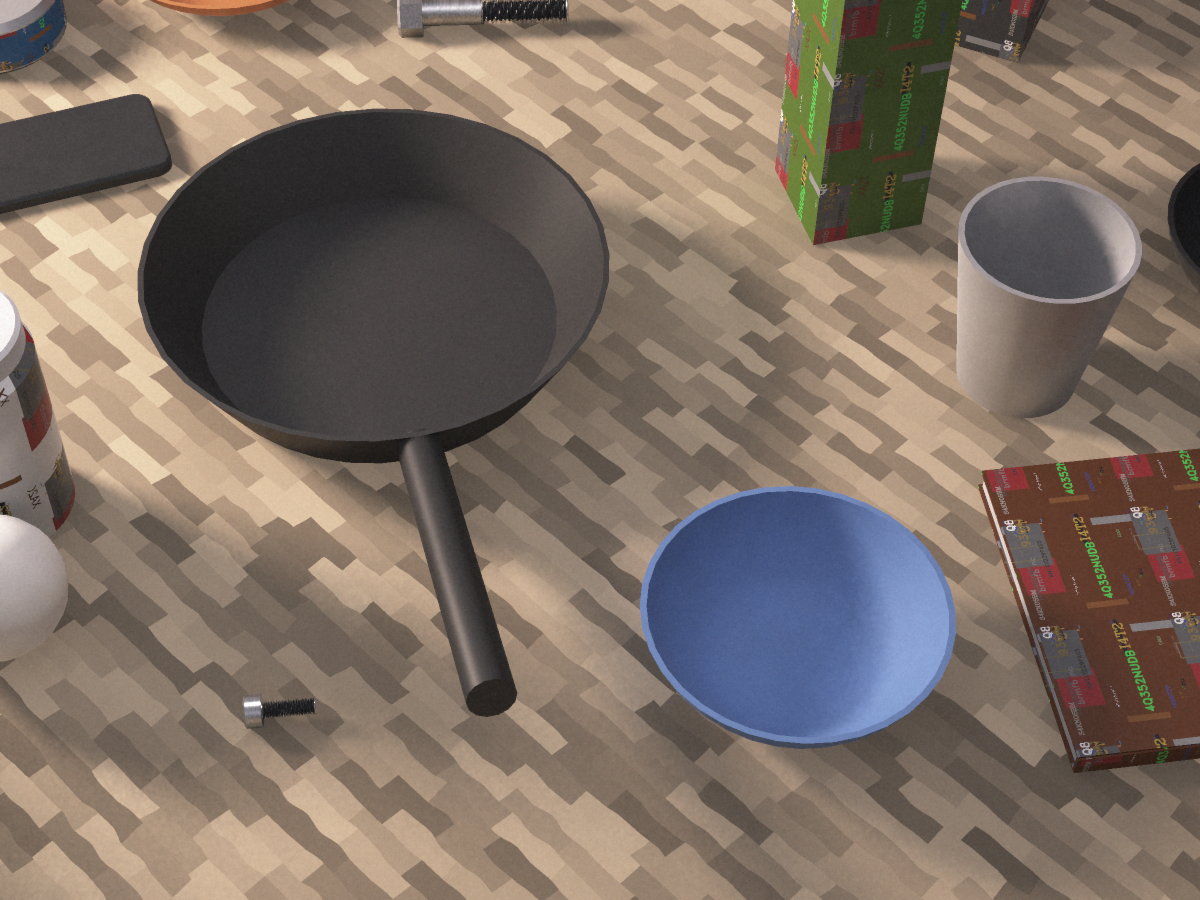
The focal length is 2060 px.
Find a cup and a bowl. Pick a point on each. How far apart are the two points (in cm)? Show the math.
Cup: pixel (1045, 259), depth ≈ 105.0 cm
Bowl: pixel (797, 616), depth ≈ 96.1 cm
Difference across the image ≈ 22.1 cm
Depth difference = 105.0 − 96.1 = 8.9 cm
Total distance = √(difference across the image² + depth difference²) = √(22.1² + 8.9²) = 23.8 cm
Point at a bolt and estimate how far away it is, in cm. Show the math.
Pixel: (472, 13)
Edge pixels: (397, 19), (568, 19)
Apparent size = 568 − 397 = 171 px
True size ≈ 10.3 cm
Distance from the camera = focal length × true size / apparent size = 2060 × 10.3 / 171 = 124.1 cm
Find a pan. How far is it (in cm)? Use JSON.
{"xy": [381, 310], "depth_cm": 108.4}
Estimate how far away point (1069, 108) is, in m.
1.204
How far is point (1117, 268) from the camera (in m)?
1.012
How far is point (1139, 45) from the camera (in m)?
1.242
